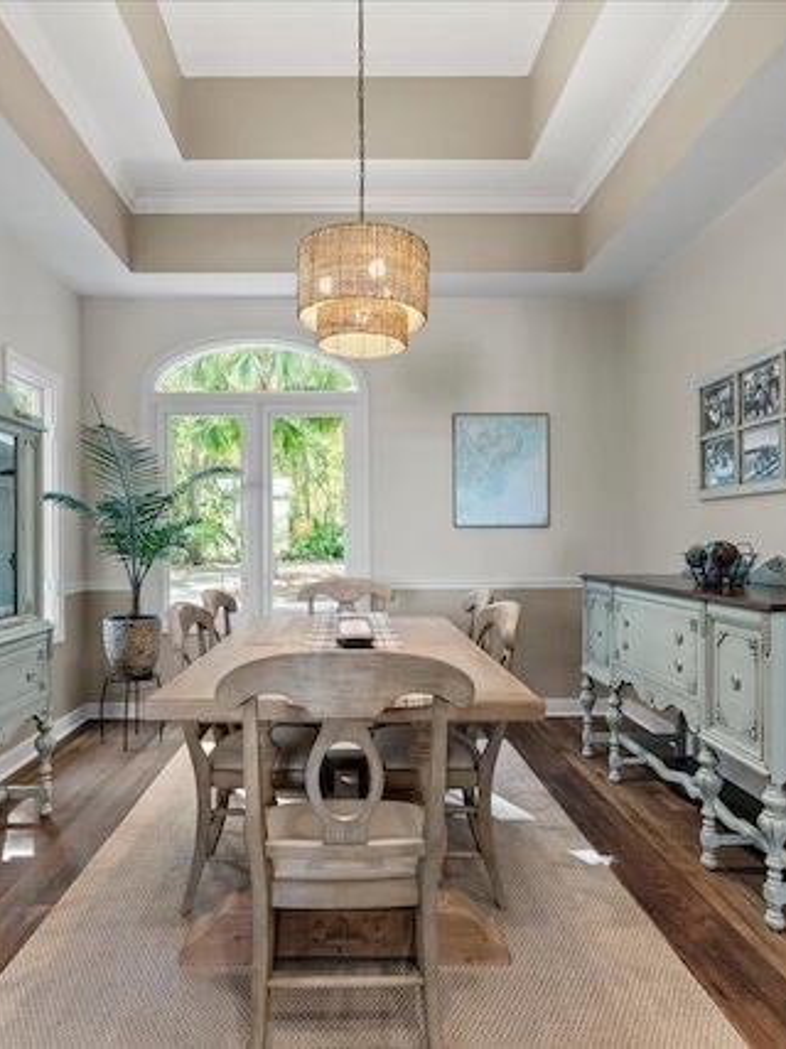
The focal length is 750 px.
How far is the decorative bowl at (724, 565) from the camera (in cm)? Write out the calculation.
Edge pixels: (683, 558), (756, 558)
Physical size ≈ 29.0 cm
Size in pixels = 756 - 683 = 73 px
Depth = focal length · physical size / size in pixels = 750 · 29.0 / 73 = 297.9 cm
